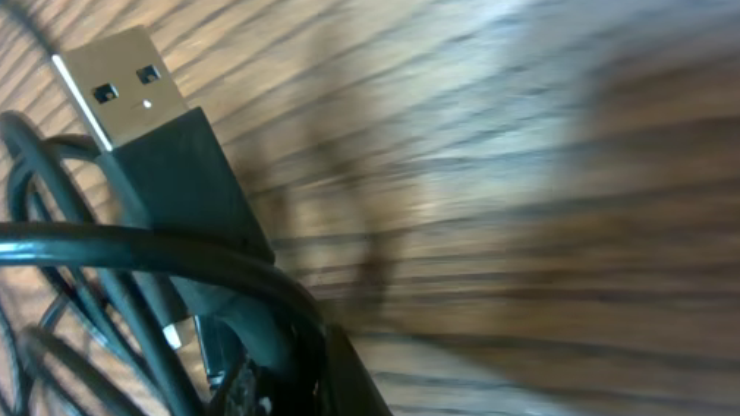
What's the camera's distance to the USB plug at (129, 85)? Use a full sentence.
The USB plug at (129, 85) is at a depth of 8.0 cm.
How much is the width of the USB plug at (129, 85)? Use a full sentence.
In reality, the USB plug at (129, 85) is 1.6 cm wide.
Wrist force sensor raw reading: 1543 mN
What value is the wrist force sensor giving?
The wrist force sensor reads 1543 mN.
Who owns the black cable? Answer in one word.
Unknown
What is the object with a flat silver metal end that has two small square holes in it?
a USB plug
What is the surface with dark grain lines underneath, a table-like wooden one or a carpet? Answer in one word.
wooden
